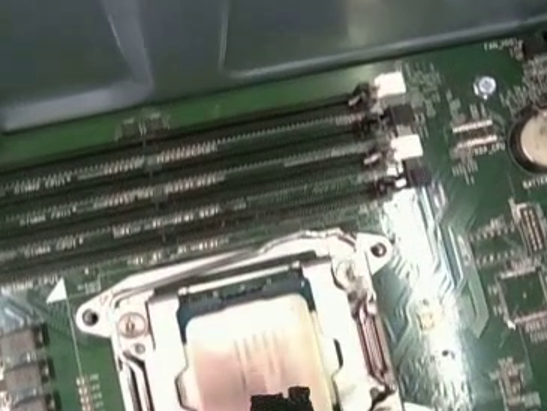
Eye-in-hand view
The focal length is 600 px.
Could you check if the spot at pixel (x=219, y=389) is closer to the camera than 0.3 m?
Yes.
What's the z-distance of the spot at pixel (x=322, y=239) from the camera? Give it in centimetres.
19.4 cm.
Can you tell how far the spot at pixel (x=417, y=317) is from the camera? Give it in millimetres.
197 mm.
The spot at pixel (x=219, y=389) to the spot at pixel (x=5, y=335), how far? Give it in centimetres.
6.6 cm.
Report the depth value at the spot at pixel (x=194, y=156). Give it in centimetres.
19.2 cm.
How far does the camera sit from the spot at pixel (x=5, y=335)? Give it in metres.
0.175 m.
